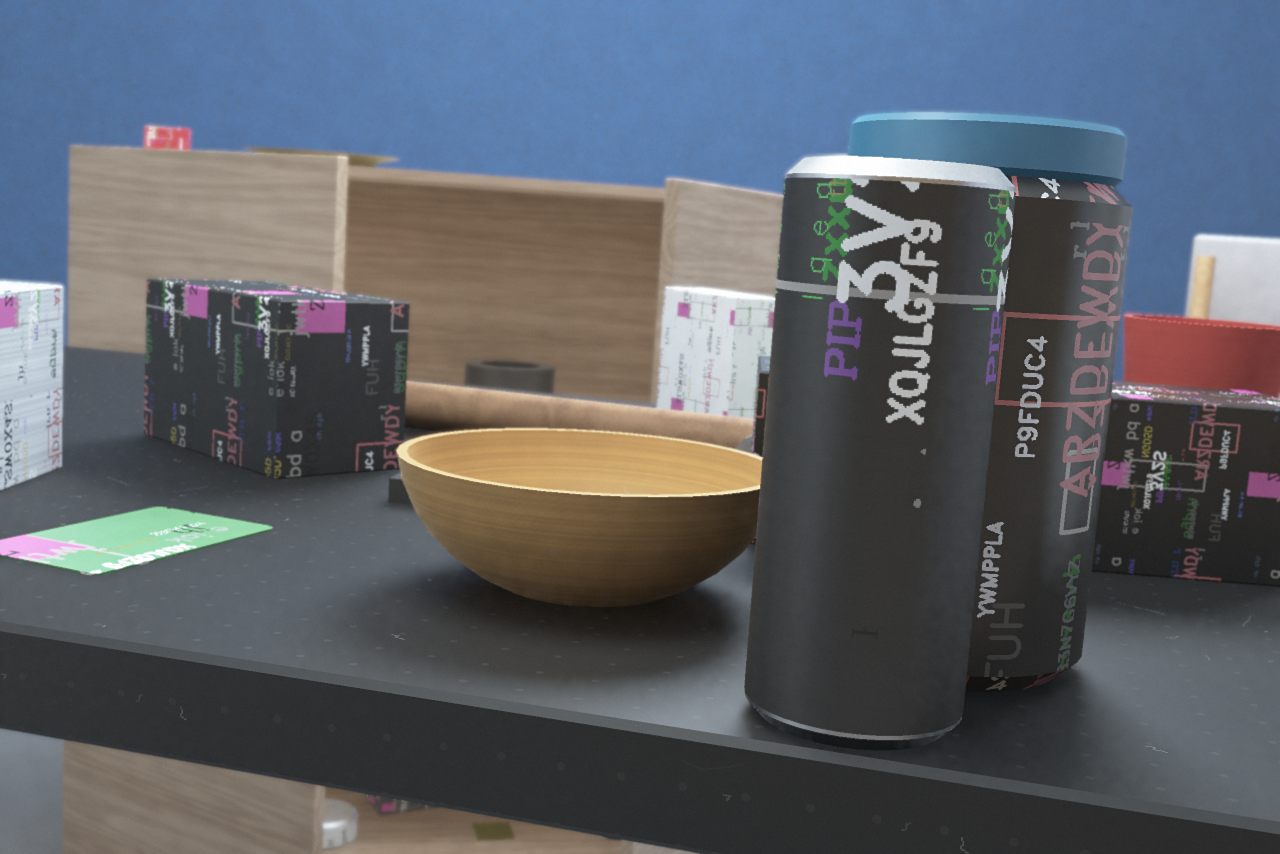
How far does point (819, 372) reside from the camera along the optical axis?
31.8cm

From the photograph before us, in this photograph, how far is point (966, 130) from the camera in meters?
0.355

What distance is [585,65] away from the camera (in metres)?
3.278

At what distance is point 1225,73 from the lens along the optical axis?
11.676 feet

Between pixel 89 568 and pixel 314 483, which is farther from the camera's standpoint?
pixel 314 483

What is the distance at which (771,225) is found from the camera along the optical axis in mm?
1629

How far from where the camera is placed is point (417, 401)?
747mm

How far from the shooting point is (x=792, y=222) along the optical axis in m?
0.324

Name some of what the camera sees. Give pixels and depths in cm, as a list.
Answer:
- bowl (584, 527): 39.7 cm
- can (876, 447): 31.4 cm

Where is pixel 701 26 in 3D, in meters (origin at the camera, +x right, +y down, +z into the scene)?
(0.143, -0.933, 3.311)

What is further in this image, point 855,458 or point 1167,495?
point 1167,495

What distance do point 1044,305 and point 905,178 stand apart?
72mm

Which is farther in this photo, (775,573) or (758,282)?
(758,282)

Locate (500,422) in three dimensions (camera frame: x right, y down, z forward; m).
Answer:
(-0.072, -0.002, 0.732)

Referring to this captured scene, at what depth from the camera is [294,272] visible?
1.389 metres

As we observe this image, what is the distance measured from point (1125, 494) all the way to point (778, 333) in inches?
9.69

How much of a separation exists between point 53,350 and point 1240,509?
0.466 meters

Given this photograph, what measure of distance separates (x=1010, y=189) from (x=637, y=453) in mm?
219
